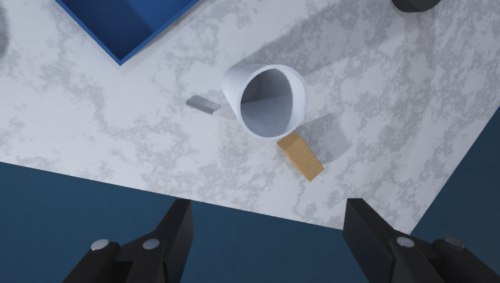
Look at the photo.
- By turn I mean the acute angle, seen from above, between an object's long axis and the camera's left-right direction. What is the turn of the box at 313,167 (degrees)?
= 52
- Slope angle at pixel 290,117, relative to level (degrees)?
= 84
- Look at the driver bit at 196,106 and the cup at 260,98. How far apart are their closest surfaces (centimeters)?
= 2.1
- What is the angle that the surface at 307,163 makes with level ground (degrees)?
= 0
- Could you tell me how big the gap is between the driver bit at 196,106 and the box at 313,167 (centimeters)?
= 10.1
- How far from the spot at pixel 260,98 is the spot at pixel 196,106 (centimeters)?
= 7.5
